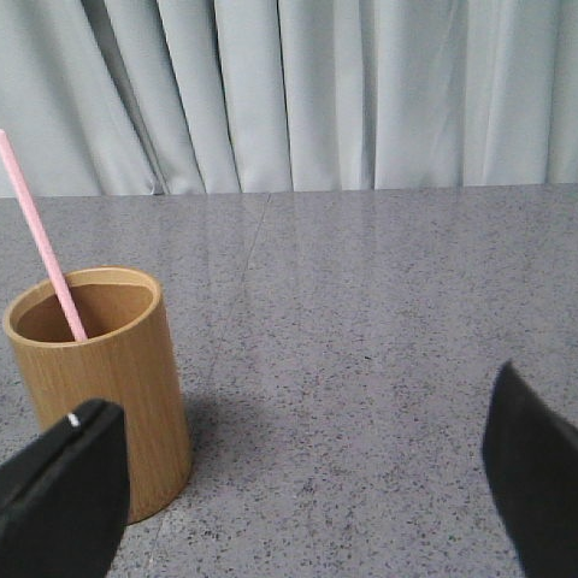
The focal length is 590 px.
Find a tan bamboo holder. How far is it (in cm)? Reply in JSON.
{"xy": [106, 379], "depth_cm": 30.0}
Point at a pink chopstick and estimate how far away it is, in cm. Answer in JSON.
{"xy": [39, 234], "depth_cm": 34.2}
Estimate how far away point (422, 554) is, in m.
0.321
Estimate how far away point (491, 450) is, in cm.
11.1
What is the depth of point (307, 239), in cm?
66.8
